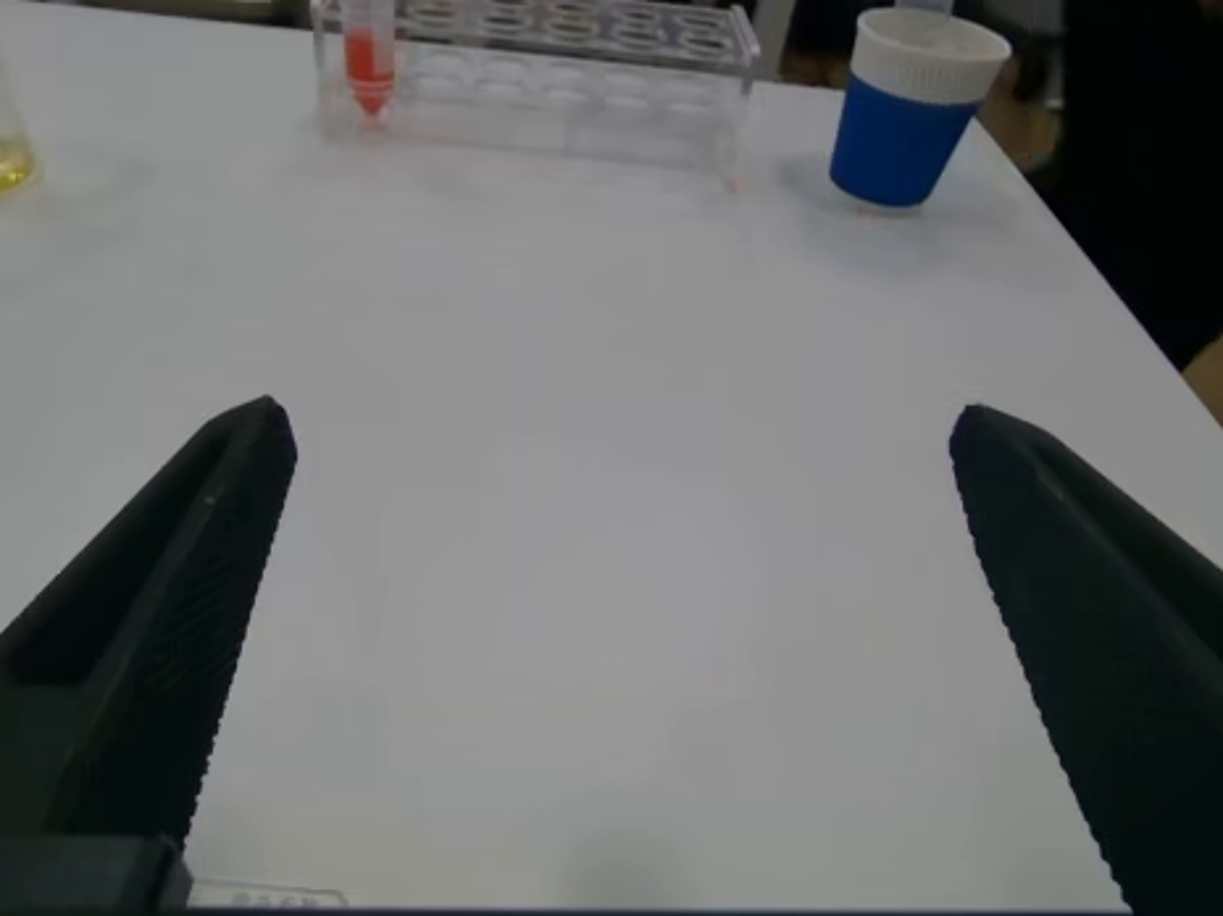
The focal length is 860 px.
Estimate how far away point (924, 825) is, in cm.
23.3
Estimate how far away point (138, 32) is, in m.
0.582
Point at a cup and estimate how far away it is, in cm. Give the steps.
Location: (929, 59)
Opposite edges: (846, 98), (968, 121)
Apparent span = sqrt((968 - 846)**2 + (121 - 98)**2) = 124 px
Physical span ~ 6.3 cm
Depth = focal length * physical span / apparent span = 860 * 6.3 / 124 = 43.7 cm
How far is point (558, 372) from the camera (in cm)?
36.1
